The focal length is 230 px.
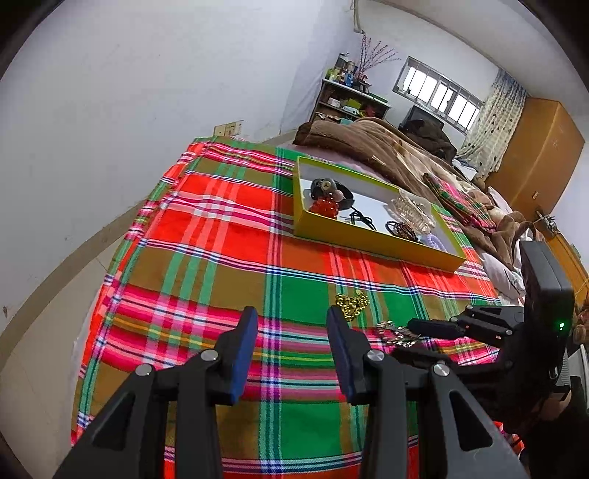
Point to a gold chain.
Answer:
(352,304)

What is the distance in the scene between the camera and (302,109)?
1798 millimetres

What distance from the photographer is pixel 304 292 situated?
7.73 inches

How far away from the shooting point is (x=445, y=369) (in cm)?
6.3

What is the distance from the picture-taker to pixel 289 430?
114mm

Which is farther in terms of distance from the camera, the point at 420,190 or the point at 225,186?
the point at 420,190

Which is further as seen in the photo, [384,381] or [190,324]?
[190,324]

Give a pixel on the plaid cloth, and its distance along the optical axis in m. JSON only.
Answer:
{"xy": [221, 228], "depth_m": 0.216}

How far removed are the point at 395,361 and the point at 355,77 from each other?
2683 millimetres

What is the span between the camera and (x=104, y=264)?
64.1 cm

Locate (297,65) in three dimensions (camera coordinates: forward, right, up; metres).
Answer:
(1.247, 0.045, 1.380)

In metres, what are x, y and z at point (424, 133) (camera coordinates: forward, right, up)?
(1.782, 1.356, 1.215)

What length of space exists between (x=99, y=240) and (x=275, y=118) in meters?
1.41

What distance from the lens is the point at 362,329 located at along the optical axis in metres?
0.19

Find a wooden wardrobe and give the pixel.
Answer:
(538,155)

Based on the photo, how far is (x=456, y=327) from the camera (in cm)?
15.9

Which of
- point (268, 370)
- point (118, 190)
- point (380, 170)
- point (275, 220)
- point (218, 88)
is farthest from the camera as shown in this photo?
point (218, 88)

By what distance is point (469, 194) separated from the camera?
994 mm

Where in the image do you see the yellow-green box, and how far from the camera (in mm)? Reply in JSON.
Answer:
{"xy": [368, 238], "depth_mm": 242}

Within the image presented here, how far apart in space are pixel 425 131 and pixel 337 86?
1017 millimetres
